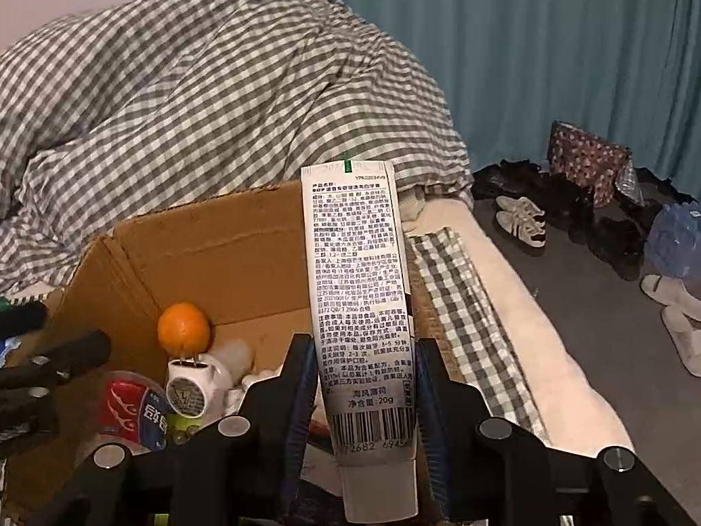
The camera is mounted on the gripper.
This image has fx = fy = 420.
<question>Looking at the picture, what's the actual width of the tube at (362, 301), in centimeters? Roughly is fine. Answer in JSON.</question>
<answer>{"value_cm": 3}</answer>
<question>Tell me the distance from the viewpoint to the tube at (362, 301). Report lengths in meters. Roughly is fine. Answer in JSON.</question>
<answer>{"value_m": 0.12}</answer>
